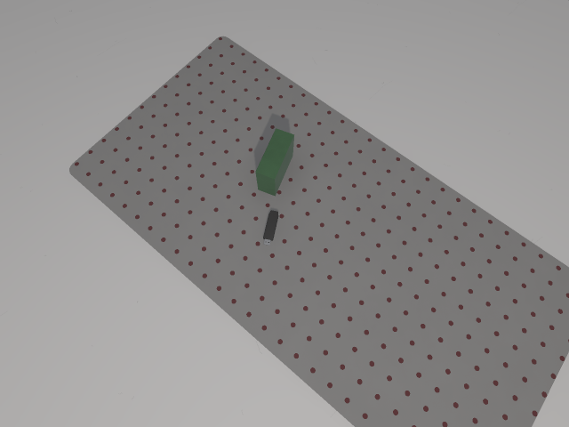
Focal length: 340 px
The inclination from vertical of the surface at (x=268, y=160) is 90 degrees.
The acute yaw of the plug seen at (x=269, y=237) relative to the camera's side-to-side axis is 78 degrees.
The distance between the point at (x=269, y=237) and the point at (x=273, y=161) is 0.095 m.
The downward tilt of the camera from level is 71 degrees.
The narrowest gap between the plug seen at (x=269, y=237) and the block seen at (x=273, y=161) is 0.022 m.
